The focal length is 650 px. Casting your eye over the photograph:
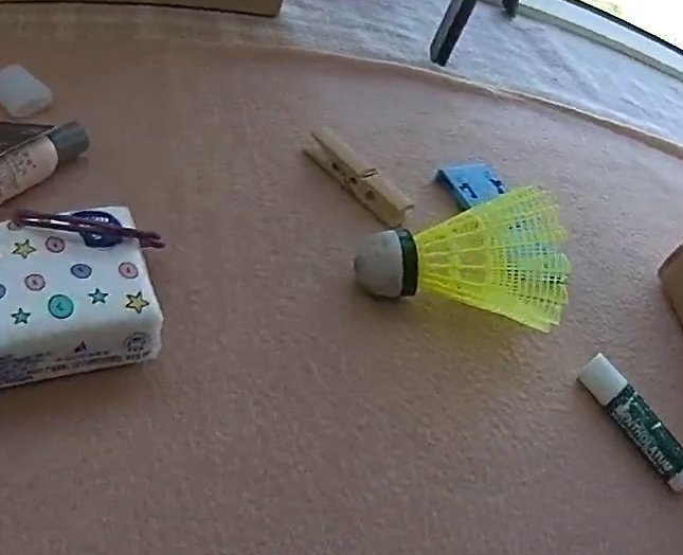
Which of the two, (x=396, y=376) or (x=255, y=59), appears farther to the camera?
(x=255, y=59)

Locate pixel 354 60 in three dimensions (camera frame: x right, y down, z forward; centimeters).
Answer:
(0.9, -13.3, 38.2)

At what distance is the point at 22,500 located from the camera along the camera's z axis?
161mm

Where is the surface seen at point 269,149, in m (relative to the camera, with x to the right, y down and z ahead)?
(-0.033, -0.060, 0.300)

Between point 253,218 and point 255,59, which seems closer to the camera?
point 253,218

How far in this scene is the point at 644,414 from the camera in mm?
252

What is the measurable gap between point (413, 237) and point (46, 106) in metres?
0.18

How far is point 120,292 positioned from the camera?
0.611 feet

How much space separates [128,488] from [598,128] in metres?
0.42

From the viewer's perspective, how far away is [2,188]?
0.22m

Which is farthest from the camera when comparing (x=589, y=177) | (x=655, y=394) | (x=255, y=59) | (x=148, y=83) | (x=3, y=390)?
(x=589, y=177)

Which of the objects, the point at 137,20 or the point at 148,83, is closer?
the point at 148,83

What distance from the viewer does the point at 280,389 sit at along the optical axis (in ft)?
0.71

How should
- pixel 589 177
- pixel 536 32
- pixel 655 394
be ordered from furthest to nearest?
1. pixel 536 32
2. pixel 589 177
3. pixel 655 394

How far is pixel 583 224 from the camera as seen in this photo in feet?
1.17

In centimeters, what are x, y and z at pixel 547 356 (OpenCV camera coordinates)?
(9.0, 3.2, 27.2)

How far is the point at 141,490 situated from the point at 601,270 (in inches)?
10.35

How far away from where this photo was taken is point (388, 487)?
8.05 inches

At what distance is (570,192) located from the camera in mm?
375

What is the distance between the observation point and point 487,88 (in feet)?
1.38

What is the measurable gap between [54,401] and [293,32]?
29.3 cm

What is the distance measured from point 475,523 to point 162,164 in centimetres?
19.2

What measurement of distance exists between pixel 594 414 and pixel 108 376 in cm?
19.6
